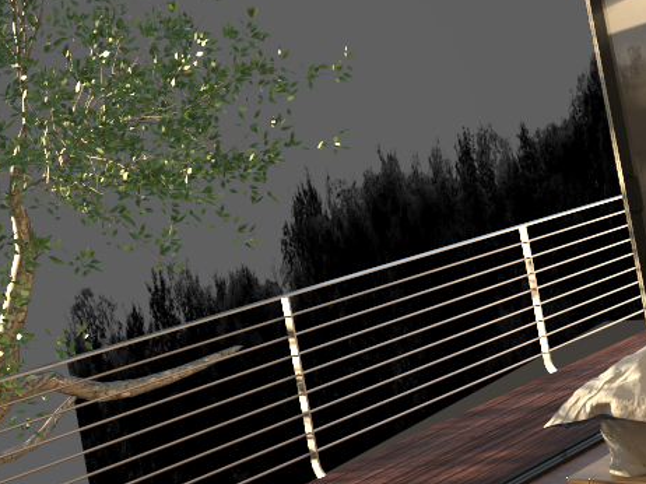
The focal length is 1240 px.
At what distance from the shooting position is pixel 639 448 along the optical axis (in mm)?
3549

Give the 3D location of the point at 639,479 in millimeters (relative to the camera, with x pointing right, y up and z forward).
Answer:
(892, -666, 3510)

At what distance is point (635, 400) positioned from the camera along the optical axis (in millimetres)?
3468

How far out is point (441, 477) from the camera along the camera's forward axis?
491cm

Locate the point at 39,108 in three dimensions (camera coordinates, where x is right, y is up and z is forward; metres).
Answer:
(-1.60, 0.76, 7.11)

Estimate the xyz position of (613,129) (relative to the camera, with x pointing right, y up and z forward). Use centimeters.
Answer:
(124, 48, 520)

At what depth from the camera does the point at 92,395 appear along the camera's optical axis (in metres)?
12.4

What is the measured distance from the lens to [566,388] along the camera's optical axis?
19.6ft

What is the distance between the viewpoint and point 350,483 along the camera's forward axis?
16.7ft

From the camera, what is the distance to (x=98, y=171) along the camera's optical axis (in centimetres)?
757

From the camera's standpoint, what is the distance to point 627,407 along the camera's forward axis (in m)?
3.48

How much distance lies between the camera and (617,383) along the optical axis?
3547 mm
